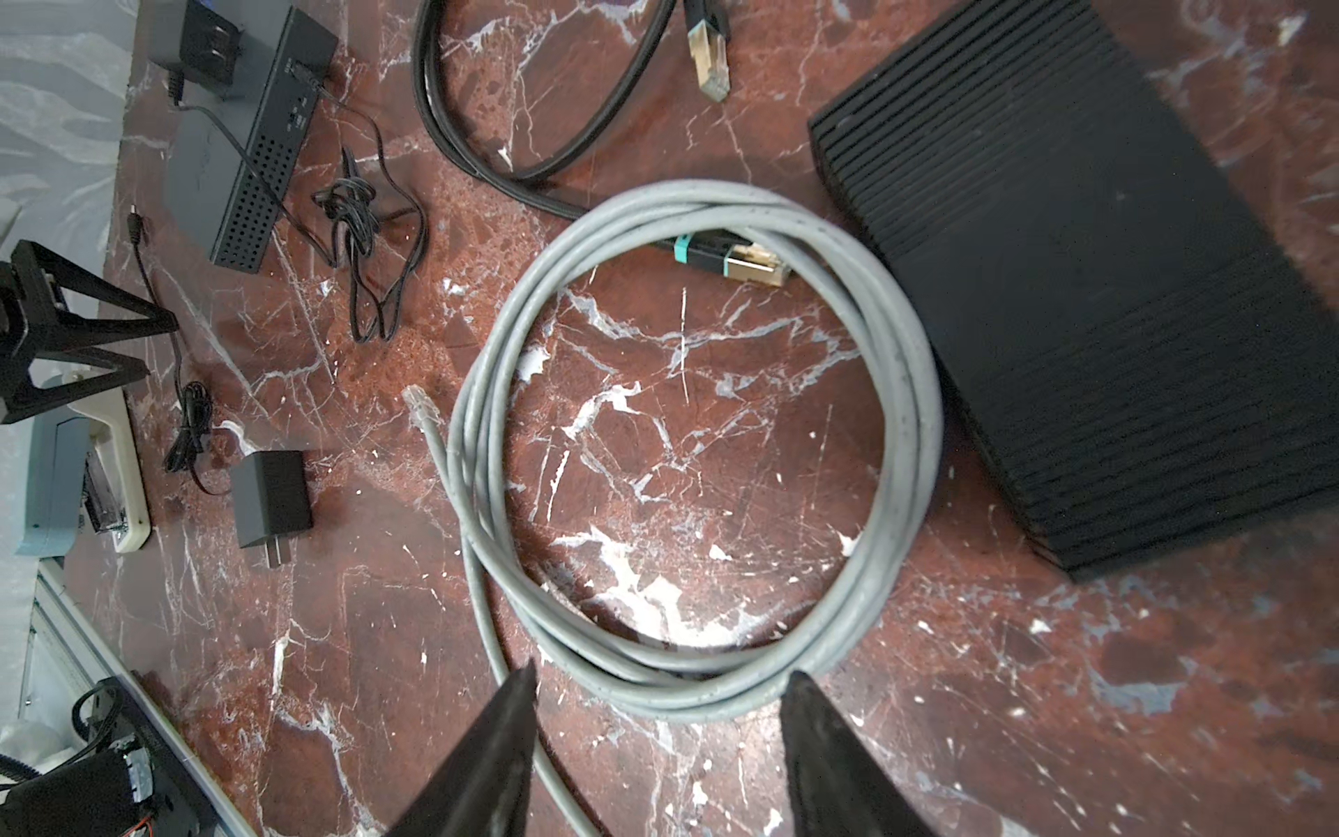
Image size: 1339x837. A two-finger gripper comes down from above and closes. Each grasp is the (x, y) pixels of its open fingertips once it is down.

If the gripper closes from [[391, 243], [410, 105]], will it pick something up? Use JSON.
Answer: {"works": false, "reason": "finger_hits_object"}

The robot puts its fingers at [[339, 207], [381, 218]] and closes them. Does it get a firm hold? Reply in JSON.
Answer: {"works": false, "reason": "too_narrow"}

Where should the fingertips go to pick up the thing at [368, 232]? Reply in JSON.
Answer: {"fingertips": [[351, 271], [370, 167]]}

